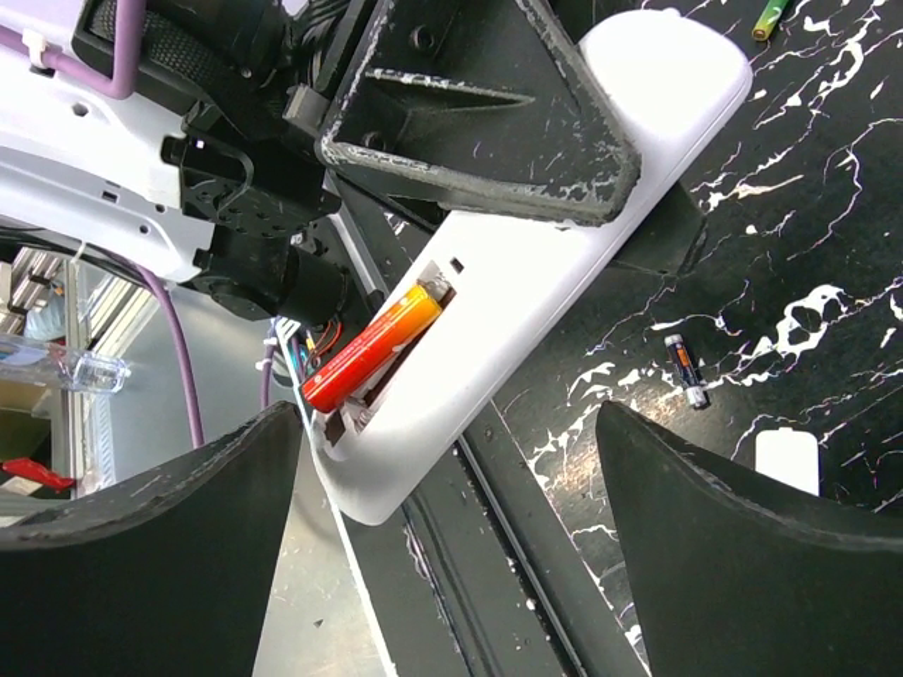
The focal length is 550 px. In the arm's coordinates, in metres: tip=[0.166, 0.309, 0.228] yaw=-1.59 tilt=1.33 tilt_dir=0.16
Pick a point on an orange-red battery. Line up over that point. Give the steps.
Orange-red battery: pixel (400, 325)
Where the gripper would land: (450, 416)
Gap right in the picture ≈ 0.002 m
Gap up in the picture ≈ 0.018 m
Picture right, in the arm's axes = (cos(yaw), sin(yaw)) = (cos(-1.59), sin(-1.59)) = (-0.019, -1.000)
Picture up, in the arm's axes = (-sin(yaw), cos(yaw)) = (1.000, -0.019)
Move = gap right × picture right + gap up × picture up = 0.002 × (-0.019, -1.000) + 0.018 × (1.000, -0.019) = (0.018, -0.002) m
Target = tip + move = (0.166, 0.309) + (0.018, -0.002) = (0.184, 0.307) m
Length of the move = √(0.018² + (-0.002)²) = 0.018 m
Lined up before the move (within 0.02 m)? 0.018 < 0.02, so yes
